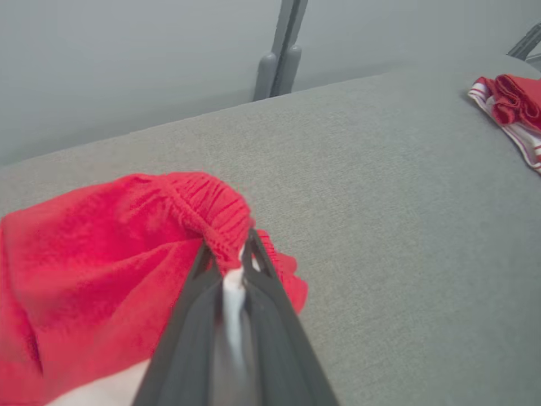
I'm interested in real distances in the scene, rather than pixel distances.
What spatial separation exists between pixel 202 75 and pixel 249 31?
0.130 metres

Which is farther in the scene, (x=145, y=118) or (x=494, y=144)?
(x=145, y=118)

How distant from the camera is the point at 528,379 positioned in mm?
271

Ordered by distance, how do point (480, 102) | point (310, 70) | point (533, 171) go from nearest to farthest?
point (533, 171), point (480, 102), point (310, 70)

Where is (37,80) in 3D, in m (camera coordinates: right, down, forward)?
(-0.398, -0.212, 0.429)

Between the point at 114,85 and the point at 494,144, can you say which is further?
the point at 114,85

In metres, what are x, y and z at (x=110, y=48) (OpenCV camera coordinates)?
(-0.275, -0.267, 0.451)

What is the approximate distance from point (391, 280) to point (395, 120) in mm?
226

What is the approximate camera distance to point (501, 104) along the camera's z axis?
41.1cm

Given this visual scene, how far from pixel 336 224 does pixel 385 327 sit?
106 mm

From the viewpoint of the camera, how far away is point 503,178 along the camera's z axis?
374 millimetres

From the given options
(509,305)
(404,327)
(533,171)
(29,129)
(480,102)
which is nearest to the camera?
(404,327)

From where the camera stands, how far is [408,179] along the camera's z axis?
0.343m

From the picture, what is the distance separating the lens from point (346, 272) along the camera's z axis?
0.897 feet

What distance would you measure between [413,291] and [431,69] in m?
0.392

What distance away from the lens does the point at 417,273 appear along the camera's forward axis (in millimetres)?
287

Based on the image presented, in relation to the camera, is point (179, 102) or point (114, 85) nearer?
point (114, 85)

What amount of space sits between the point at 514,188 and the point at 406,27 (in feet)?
1.943

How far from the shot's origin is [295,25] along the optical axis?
60.9cm

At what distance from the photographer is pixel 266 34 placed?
1.923 feet

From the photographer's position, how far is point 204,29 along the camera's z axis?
0.506m

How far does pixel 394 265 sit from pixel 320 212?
0.089 m

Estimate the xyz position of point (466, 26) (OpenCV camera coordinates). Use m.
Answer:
(0.578, -0.520, 0.871)
